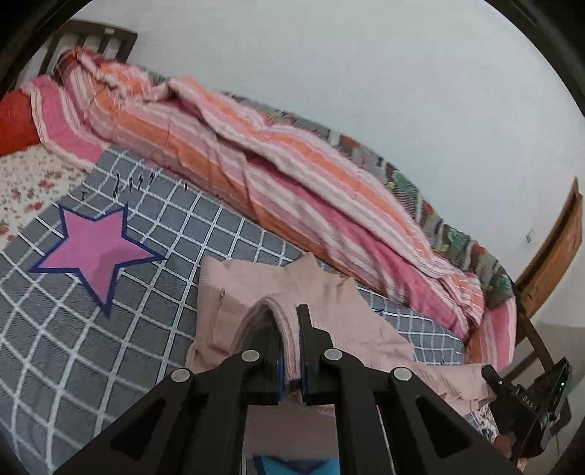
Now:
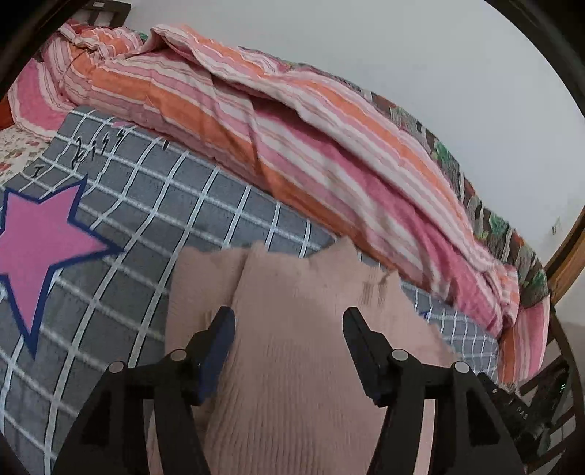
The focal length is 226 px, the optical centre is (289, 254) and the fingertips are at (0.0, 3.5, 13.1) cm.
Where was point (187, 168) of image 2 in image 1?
[201, 205]
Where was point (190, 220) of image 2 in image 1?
[205, 240]
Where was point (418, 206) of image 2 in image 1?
[367, 228]
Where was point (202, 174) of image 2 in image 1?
[212, 210]
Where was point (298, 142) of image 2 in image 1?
[277, 185]
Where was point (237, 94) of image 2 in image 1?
[234, 148]
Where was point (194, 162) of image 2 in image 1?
[206, 201]
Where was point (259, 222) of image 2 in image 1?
[250, 242]
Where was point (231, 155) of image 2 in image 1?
[230, 193]
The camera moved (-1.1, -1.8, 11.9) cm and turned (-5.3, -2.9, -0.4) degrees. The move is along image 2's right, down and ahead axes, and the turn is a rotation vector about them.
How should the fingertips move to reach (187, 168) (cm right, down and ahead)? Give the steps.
In image 1: (201, 205)
Lens distortion: too large to triangulate
Estimated depth ≈ 21.0 cm
Right of the camera ≈ -10.9 cm
Down from the camera ≈ -9.1 cm
Offset = (right, down, depth) - fingertips = (-10.9, -9.1, 21.0) - (0.0, 3.5, 13.1) = (-10.9, -12.6, 7.9) cm
Between the fingers? no
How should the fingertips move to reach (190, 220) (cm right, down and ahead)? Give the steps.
In image 1: (205, 240)
Lens distortion: too large to triangulate
Estimated depth ≈ 20.8 cm
Right of the camera ≈ -9.9 cm
Down from the camera ≈ -3.4 cm
Offset = (right, down, depth) - fingertips = (-9.9, -3.4, 20.8) - (0.0, 3.5, 13.1) = (-9.9, -6.9, 7.7) cm
Between the fingers? no
